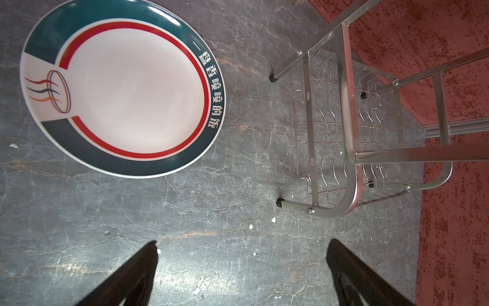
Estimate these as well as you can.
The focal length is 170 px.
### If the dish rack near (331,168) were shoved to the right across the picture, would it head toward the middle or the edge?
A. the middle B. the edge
B.

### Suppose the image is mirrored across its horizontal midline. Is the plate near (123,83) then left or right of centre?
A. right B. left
B.

